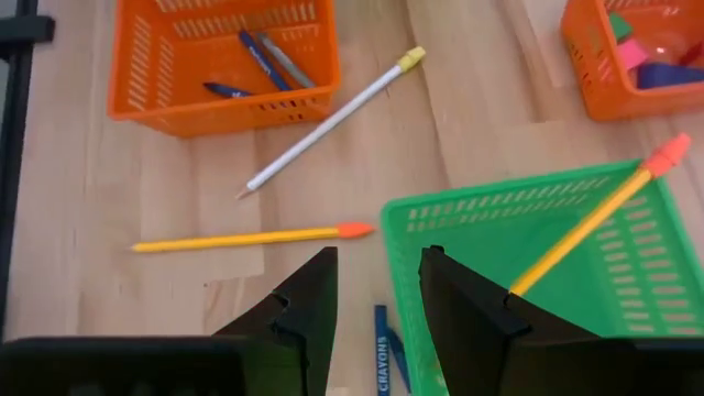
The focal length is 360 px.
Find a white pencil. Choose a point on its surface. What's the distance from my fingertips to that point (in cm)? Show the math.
Where the fingertips would meet: at (386, 260), depth ≈ 10.9 cm
White pencil: at (331, 122), depth ≈ 26.9 cm
Ahead = object depth - fingertip depth = 26.9 - 10.9 = 16.0 cm
Right of the fingertips ≈ -2.6 cm
Down from the fingertips ≈ -7.7 cm
Straight-line distance = √(ahead² + right² + down²) = √(16.0² + (-2.6)² + (-7.7)²) = 17.9 cm
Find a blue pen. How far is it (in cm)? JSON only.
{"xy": [384, 351], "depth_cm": 22.5}
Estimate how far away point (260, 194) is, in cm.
26.4
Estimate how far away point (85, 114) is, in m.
0.294
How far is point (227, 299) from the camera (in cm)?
24.6
